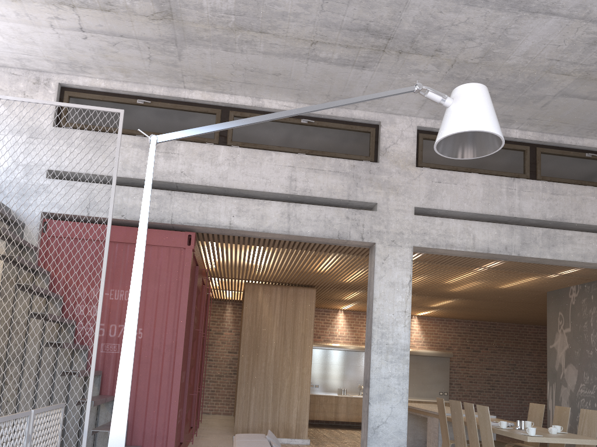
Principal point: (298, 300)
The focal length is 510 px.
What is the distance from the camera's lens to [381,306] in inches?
268

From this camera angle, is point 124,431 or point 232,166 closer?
point 124,431

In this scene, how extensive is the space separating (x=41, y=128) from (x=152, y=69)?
1625 millimetres

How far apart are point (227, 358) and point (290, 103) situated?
28.3ft

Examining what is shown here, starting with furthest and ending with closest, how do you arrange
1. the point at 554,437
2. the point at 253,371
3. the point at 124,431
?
the point at 253,371 → the point at 554,437 → the point at 124,431

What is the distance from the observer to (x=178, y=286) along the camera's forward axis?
6640mm

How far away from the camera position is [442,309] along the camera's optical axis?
1337 centimetres

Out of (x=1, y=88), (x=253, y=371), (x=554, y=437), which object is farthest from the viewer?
(x=253, y=371)

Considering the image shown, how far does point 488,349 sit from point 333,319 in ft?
15.7

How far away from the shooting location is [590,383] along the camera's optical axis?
8.49 metres

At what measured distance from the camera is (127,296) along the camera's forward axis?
6537 millimetres

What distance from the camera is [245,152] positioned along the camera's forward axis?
685cm

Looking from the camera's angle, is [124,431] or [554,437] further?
[554,437]

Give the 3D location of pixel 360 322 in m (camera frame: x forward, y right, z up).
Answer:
(14.85, 1.80, -0.65)

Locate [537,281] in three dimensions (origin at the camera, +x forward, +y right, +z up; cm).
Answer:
(887, 414, 33)

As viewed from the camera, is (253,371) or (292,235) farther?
(253,371)

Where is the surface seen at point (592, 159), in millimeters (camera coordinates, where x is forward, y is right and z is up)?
(7617, 4374, 2099)

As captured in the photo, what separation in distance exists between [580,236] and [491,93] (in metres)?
2.46

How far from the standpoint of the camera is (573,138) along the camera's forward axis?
7.49 m

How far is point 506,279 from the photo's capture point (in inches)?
348

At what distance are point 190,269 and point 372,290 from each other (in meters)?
2.43

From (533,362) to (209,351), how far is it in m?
9.61

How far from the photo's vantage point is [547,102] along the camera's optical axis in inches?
261
